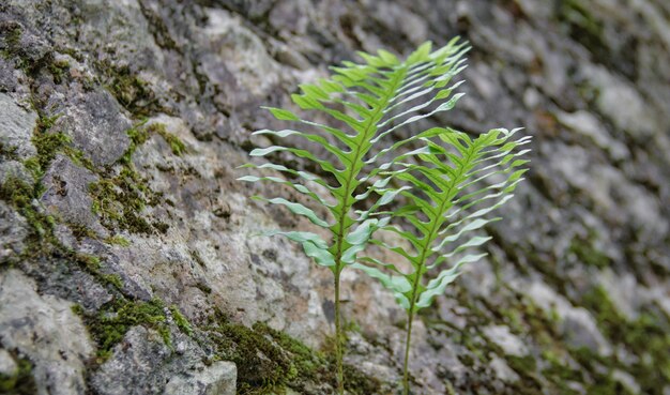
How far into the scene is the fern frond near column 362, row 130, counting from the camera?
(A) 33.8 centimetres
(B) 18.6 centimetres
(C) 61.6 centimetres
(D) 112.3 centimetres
C
